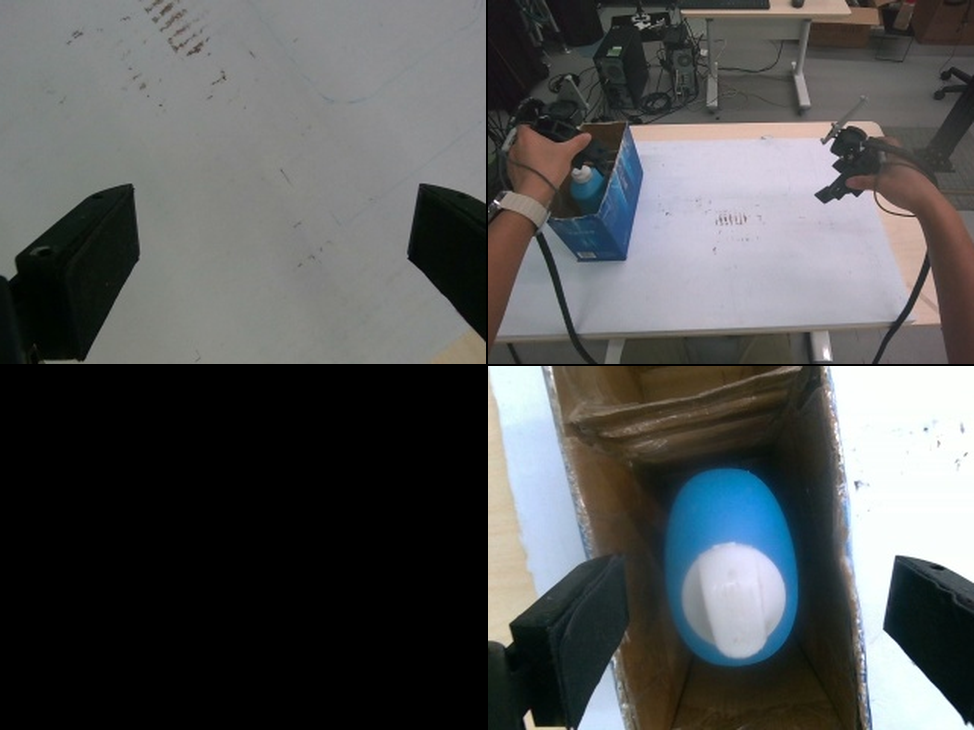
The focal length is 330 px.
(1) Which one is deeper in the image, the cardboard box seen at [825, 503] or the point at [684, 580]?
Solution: The cardboard box seen at [825, 503].
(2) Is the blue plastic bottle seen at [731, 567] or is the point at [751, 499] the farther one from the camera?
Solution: The point at [751, 499].
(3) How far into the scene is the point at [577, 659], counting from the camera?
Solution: About 6.9 cm.
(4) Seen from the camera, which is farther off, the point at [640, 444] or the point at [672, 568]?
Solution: The point at [640, 444].
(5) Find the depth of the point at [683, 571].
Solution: About 10.9 cm.
